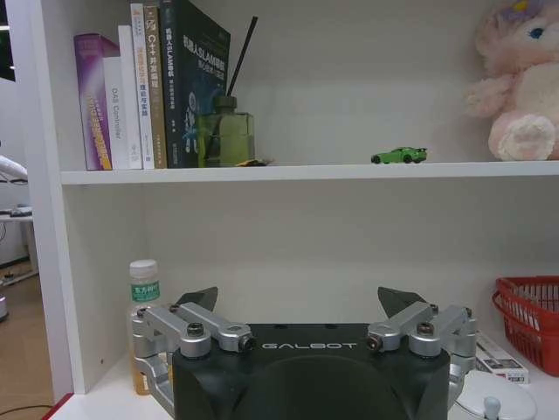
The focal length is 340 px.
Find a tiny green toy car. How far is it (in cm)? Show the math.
Pixel: (400, 157)
Opposite edges: (371, 156), (426, 154)
Apparent span = √((426 - 371)² + (156 - 154)²) = 55 px
Real span ≈ 8.0 cm
Depth = focal length × real span / apparent span = 340 × 8.0 / 55 = 49.5 cm
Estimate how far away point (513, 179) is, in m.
0.660
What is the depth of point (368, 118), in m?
0.666
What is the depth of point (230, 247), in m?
0.724
